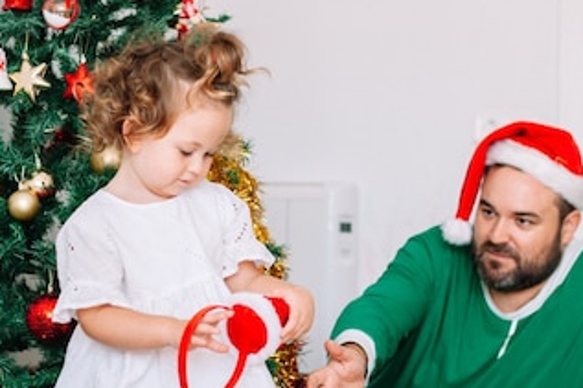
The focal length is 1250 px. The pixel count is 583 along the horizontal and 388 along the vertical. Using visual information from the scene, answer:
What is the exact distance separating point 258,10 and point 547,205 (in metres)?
1.38

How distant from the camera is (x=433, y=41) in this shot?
134 inches

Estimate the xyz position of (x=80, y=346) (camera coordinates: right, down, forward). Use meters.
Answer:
(-0.29, 0.21, 1.73)

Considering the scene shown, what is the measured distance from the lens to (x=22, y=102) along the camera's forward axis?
2.17 meters

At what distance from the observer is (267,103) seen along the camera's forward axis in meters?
3.47

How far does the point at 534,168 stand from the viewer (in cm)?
235

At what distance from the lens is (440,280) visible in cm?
246

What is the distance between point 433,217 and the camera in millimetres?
3369

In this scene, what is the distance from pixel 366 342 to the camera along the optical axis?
2172 mm

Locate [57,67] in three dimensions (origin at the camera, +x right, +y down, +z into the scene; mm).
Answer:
(-415, -225, 2218)

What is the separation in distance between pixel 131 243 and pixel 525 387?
3.26 feet

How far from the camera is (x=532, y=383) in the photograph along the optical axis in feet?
7.71

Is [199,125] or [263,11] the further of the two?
[263,11]

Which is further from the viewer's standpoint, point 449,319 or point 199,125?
point 449,319

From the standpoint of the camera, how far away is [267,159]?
347 centimetres

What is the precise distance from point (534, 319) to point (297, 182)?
1.17 m

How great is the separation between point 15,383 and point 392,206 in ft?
5.03

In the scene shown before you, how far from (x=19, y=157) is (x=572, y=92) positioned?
1.75m

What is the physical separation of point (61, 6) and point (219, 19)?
27 centimetres

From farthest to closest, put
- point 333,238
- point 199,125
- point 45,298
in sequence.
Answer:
point 333,238 > point 45,298 > point 199,125

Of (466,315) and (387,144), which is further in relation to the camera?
(387,144)

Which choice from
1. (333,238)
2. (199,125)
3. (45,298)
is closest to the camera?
(199,125)

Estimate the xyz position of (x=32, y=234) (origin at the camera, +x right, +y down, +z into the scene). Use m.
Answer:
(-0.45, 0.07, 2.17)
